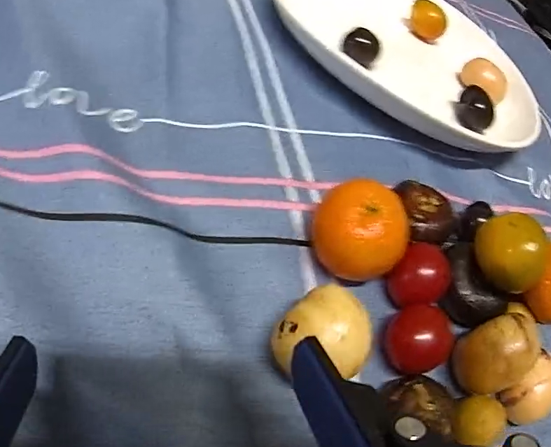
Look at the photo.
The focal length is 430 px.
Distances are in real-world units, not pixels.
(1) Straight-line distance, the spot at [503, 124] to the spot at [71, 24]? Reply in plain English.
Solution: The straight-line distance between the spot at [503, 124] and the spot at [71, 24] is 345 millimetres.
(2) Tell me which of the spot at [503, 124] and the spot at [8, 201] sits nearer to the lens. Reply in plain English.
Solution: Of the spot at [8, 201] and the spot at [503, 124], the one nearer the lens is the spot at [8, 201].
(3) Is it the case that the spot at [250, 417] lies farther from the camera than the spot at [276, 239]? Yes or no?
Solution: no
(4) Next, the distance between the spot at [361, 295] and the spot at [8, 201]. Reply in plain English.
Solution: The direct distance between the spot at [361, 295] and the spot at [8, 201] works out to 169 millimetres.
(5) Camera distance of the spot at [257, 383]? Reply in plain English.
Solution: The depth at the spot at [257, 383] is 162 millimetres.
(6) The spot at [361, 295] is how far from the camera? Reply in plain English.
Solution: The distance from the camera to the spot at [361, 295] is 204 millimetres.
(7) Where along the depth axis is the spot at [71, 24], counting from the camera? Reply in plain English.
Solution: The range from the camera to the spot at [71, 24] is 241 millimetres.
